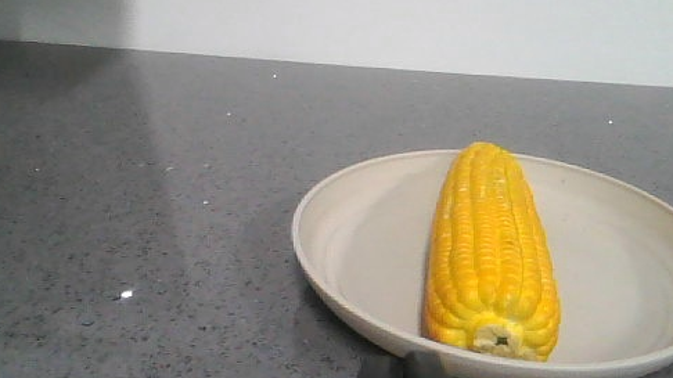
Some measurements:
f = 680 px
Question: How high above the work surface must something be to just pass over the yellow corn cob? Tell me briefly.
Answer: It reaches 5 cm.

